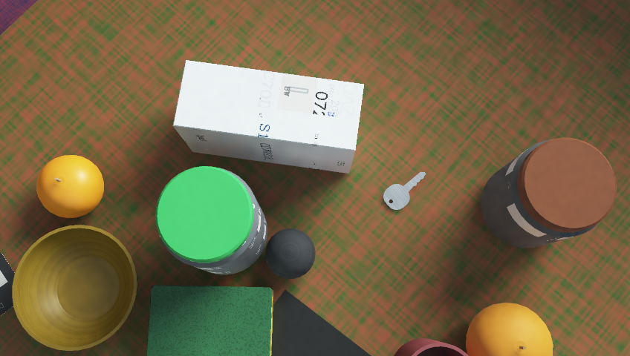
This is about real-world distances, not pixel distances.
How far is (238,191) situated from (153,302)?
16.6 centimetres

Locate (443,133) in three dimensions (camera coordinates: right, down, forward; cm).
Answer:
(13.4, -4.6, 66.9)

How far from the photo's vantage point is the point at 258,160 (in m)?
0.66

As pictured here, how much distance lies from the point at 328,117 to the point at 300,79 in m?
0.04

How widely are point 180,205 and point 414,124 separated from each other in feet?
0.90

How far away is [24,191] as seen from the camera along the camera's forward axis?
0.66 m

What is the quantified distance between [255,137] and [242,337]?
0.619ft

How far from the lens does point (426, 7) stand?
697mm

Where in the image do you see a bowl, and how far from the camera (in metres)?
[74, 288], 0.632 metres

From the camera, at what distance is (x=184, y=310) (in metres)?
0.60

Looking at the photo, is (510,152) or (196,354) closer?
(196,354)

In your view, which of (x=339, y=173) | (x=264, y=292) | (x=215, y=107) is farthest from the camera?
(x=339, y=173)

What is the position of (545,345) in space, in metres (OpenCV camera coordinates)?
(0.202, 0.147, 0.564)

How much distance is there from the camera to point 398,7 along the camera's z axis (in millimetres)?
697

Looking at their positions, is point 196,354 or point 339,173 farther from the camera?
point 339,173

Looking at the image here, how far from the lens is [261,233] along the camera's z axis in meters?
0.58

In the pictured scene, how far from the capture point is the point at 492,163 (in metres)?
0.66

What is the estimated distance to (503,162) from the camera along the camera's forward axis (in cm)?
66.3

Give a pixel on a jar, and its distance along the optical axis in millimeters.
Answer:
(211, 220), 512 millimeters
